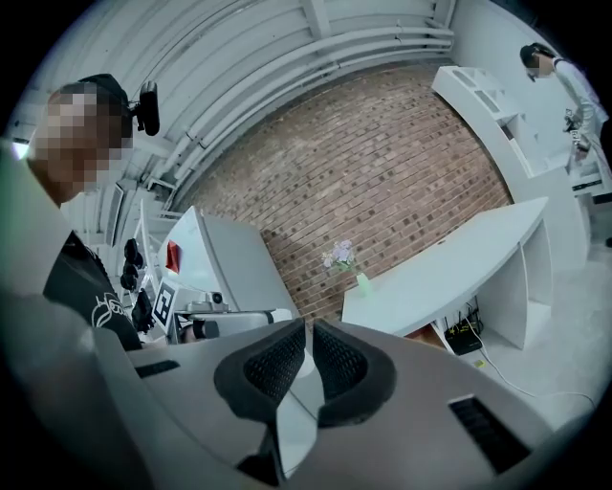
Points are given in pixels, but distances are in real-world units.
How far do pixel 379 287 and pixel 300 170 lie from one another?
106.6 cm

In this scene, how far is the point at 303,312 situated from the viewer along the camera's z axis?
45.13 inches

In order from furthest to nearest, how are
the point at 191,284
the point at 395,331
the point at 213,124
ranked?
the point at 213,124 → the point at 191,284 → the point at 395,331

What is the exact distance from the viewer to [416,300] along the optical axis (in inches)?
18.07

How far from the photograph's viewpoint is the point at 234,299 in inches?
23.77

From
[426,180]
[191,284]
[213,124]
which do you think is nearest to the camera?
[191,284]

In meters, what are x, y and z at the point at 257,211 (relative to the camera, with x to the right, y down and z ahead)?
(-0.445, -0.305, 1.252)

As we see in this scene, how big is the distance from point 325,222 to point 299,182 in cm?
40.9

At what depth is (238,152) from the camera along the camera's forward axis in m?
1.334

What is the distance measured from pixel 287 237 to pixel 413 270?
0.927 meters

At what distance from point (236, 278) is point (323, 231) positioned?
69.7 centimetres

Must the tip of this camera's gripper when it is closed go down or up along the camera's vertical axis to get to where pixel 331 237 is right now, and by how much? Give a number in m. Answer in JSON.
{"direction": "up", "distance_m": 0.105}

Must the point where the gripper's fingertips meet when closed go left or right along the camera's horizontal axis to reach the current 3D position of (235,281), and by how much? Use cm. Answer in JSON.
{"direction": "left", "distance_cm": 34.8}

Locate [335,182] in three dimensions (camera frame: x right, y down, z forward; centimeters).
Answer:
(22.3, -49.1, 107.3)

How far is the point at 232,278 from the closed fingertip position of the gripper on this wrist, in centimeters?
67.1

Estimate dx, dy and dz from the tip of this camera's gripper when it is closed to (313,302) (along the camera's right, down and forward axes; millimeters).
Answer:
(59, 422, 1019)

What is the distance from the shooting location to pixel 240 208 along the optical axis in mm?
1305

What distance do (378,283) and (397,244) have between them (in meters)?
0.344

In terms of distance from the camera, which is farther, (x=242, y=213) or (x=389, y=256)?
(x=242, y=213)

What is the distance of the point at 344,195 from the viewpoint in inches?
41.54

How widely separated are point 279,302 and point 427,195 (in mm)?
1351

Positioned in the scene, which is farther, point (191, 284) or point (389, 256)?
point (389, 256)

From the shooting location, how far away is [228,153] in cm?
137.8

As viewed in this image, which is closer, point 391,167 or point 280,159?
point 391,167

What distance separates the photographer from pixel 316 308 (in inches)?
44.00

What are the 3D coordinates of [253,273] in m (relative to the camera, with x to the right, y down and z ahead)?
(-0.324, 0.175, 0.844)

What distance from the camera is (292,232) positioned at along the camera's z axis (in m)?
1.168
